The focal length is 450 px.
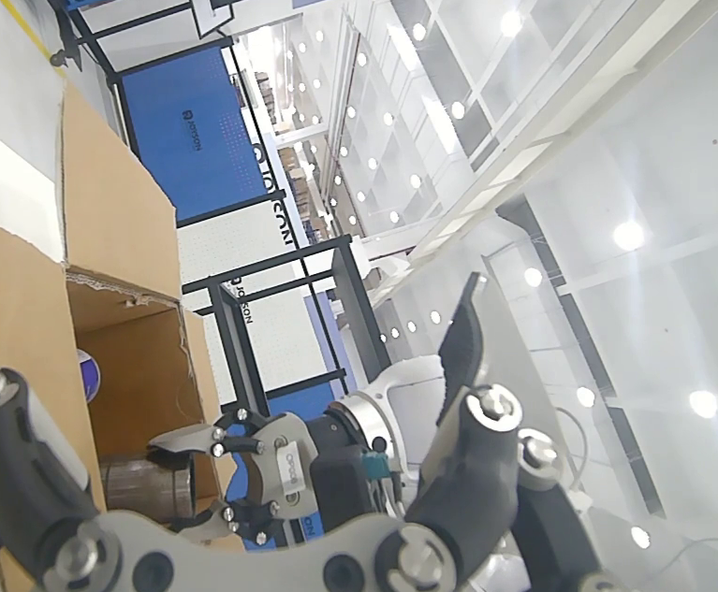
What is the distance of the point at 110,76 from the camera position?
10.299 feet

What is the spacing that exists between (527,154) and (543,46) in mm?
1099

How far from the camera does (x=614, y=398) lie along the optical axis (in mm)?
5453

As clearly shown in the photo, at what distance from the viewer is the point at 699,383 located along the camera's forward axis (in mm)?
4816

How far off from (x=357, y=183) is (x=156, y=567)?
240.96 inches

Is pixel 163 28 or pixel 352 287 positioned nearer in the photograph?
pixel 352 287

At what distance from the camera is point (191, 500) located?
0.308m

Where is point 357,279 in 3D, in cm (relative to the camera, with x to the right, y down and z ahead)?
(-0.5, -3.9, 107.6)

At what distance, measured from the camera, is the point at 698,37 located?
14.558ft

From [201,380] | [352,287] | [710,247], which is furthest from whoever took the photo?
[710,247]

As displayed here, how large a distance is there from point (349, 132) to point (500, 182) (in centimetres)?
192.5

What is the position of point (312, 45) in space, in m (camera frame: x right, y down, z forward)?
(-0.496, -2.894, 4.959)

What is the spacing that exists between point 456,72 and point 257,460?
575.1cm

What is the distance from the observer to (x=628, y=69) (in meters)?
4.704

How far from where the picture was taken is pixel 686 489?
16.628ft

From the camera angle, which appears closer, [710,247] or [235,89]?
[235,89]

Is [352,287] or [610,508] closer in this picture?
[352,287]

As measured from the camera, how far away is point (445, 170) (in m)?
5.822

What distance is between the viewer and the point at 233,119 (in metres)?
3.267

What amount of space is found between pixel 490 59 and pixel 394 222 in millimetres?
2197

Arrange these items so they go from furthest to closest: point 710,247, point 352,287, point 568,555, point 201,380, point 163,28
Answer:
point 710,247 > point 163,28 > point 352,287 > point 201,380 > point 568,555

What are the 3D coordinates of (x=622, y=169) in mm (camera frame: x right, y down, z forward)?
(2605, -1273, 4974)

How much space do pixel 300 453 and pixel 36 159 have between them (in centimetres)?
212.6
